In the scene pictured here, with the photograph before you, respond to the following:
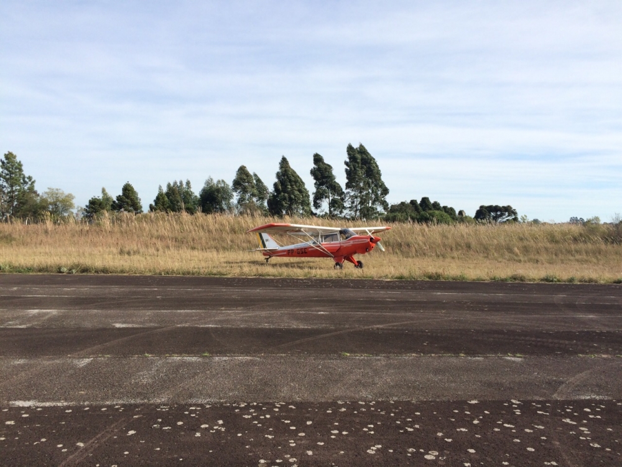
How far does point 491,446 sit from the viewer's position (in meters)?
3.74

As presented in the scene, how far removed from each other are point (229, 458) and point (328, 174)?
137 feet

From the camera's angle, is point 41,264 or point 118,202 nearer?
point 41,264

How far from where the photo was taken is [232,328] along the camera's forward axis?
7.94 metres

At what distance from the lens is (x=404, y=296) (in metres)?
12.3

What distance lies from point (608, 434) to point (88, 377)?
16.4 feet

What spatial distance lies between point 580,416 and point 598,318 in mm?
6221

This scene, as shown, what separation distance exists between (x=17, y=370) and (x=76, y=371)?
2.08ft

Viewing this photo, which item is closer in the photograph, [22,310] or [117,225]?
[22,310]

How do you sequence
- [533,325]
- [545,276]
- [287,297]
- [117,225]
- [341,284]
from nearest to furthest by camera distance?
[533,325] → [287,297] → [341,284] → [545,276] → [117,225]

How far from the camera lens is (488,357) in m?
6.44

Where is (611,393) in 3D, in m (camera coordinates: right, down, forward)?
(3.13, 1.67, 5.07)

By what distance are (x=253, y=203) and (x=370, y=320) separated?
46.9m

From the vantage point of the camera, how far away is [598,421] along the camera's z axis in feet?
14.1

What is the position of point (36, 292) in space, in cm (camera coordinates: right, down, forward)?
(-656, 142, 1161)

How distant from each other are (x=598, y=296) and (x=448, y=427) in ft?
37.3

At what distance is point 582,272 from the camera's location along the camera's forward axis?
20922mm

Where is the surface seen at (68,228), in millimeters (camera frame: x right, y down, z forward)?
(-14517, -280, 29109)

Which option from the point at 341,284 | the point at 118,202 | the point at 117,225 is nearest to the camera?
the point at 341,284

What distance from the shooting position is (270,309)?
997 cm

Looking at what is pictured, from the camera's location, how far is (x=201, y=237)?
29.2 metres

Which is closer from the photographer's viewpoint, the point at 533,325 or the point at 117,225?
the point at 533,325

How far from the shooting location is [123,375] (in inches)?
210
